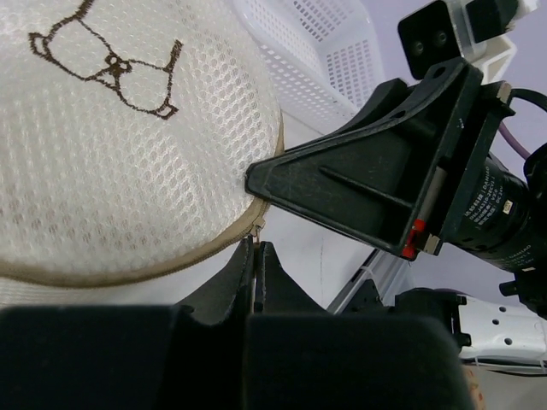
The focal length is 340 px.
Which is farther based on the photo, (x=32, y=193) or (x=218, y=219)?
(x=218, y=219)

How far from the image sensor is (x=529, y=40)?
50.2 centimetres

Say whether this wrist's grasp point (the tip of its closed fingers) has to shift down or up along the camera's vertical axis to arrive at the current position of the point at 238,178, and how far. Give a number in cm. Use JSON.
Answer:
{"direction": "up", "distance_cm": 3.1}

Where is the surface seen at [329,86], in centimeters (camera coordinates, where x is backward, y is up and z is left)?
(-41.0, 14.8, -7.0)

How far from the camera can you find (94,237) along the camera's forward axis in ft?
0.42

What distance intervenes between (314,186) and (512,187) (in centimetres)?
12.2

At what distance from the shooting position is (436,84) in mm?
163

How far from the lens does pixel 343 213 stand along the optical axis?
0.16m

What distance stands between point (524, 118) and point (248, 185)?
58.1cm

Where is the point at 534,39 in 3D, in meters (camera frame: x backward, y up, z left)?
(-0.498, 0.252, -0.394)

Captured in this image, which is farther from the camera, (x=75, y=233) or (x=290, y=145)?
(x=290, y=145)

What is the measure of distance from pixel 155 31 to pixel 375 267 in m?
0.55

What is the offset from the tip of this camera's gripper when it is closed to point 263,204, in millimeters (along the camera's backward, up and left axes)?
(-13, 19, -2)

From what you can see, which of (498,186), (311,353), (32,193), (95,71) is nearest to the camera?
(311,353)

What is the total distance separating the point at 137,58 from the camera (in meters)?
0.15

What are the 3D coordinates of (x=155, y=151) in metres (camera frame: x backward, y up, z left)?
(-0.145, 0.024, 0.051)

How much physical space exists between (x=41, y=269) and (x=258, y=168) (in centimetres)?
9.2

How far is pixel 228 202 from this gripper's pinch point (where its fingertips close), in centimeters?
2.5

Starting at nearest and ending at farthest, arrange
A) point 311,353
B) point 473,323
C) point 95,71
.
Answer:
point 311,353 → point 95,71 → point 473,323

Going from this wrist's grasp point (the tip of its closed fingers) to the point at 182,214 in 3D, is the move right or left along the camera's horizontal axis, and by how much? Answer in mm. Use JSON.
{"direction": "left", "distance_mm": 33}

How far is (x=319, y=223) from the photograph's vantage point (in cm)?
16.4

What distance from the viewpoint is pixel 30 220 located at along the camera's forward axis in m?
0.12

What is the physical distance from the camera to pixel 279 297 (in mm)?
84

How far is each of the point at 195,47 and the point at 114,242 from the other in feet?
0.34

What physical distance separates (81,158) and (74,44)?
0.05m

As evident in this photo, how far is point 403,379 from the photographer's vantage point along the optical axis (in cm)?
2.9

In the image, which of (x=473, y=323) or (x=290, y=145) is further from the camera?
(x=290, y=145)
